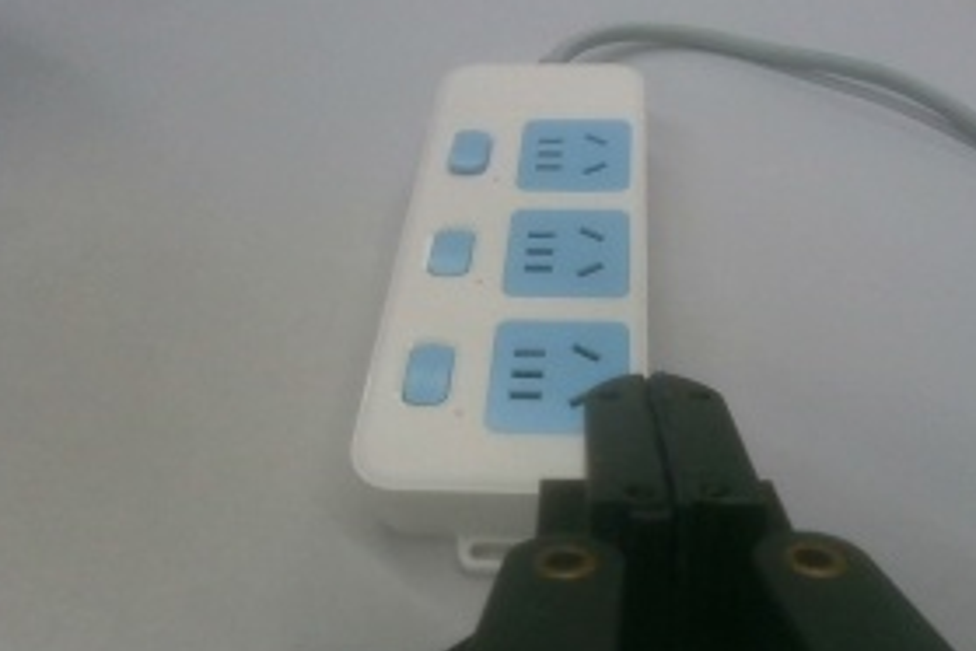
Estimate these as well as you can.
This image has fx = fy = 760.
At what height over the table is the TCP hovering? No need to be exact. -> I'd estimate 9 cm.
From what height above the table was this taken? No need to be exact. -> It's 18 cm up.
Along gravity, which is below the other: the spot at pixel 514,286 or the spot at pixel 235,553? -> It's the spot at pixel 235,553.
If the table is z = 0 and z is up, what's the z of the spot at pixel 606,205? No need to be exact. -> Its height is 3 cm.
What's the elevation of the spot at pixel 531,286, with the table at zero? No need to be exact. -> It's 3 cm up.
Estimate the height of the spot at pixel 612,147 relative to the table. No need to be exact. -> Its height is 3 cm.
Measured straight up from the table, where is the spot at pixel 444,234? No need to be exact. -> Its height is 3 cm.
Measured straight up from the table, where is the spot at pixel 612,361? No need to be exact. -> It's 3 cm up.
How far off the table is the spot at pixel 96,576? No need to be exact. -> Its height is 0 cm.
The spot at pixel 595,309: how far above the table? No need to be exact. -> Its height is 3 cm.
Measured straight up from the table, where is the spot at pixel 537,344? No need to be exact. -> It's 3 cm up.
